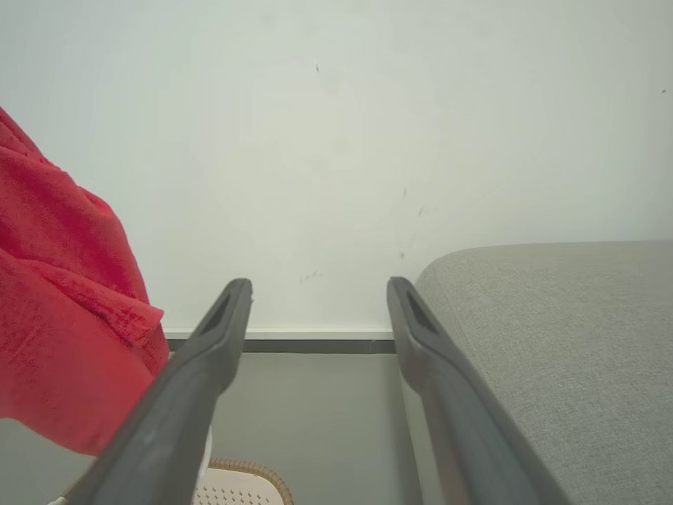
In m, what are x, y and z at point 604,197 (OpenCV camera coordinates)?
(0.482, -0.100, 0.611)

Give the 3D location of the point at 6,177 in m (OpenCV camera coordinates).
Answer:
(-0.161, -0.037, 0.159)

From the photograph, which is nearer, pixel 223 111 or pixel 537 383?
pixel 537 383

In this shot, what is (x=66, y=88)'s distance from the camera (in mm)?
595

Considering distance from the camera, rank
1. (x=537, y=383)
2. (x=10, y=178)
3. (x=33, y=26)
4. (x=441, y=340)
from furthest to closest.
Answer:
(x=33, y=26) → (x=537, y=383) → (x=10, y=178) → (x=441, y=340)

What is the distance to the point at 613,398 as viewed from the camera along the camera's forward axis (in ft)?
0.81

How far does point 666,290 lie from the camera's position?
1.132 ft

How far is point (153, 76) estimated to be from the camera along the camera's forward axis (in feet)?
1.91

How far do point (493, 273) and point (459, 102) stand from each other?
0.30m

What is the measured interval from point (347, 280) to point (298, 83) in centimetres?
37.5

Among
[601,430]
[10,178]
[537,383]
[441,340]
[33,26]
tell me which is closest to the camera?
[441,340]

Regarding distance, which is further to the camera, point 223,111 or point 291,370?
point 291,370

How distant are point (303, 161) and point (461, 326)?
15.81 inches

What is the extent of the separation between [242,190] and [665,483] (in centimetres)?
65.6

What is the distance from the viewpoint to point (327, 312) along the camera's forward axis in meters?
0.76

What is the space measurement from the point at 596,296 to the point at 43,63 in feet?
2.96

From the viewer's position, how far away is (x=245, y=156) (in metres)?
0.63

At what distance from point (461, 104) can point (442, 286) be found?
12.36 inches

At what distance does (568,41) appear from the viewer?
522 millimetres

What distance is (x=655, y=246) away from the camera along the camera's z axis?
1.466 ft

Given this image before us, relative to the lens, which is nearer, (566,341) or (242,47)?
(566,341)

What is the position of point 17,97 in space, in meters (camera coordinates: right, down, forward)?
(-0.587, -0.288, 0.604)

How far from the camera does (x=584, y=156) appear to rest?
586mm
